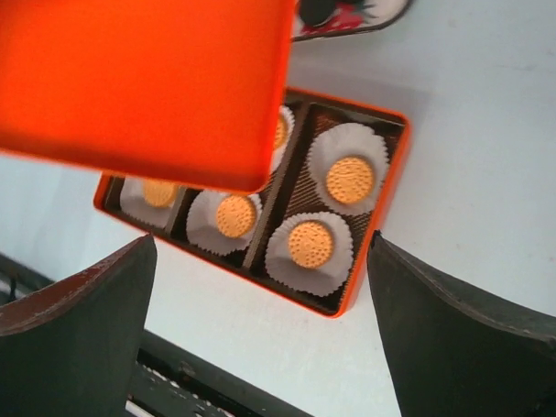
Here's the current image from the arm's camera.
> To crop the golden round cookie at (311, 245) out of the photo while keeping the black cookie at (317, 6), which edge should you trim from: bottom or top?
Bottom
> If I want a cropped picture showing the golden round cookie at (311, 245) without the lid, should I cut from the right or left side?
Left
> After turning the picture upside down, would the black cookie at (317, 6) end up nearer the bottom edge than the lid?
Yes
> If I put my fingers on the left side of the lid, from the camera's view, are they between the lid and the black cookie at (317, 6)?
No
> If the camera's view of one object were obstructed by the other after lining them up, which would be getting obstructed, the lid or the black cookie at (317, 6)?
The black cookie
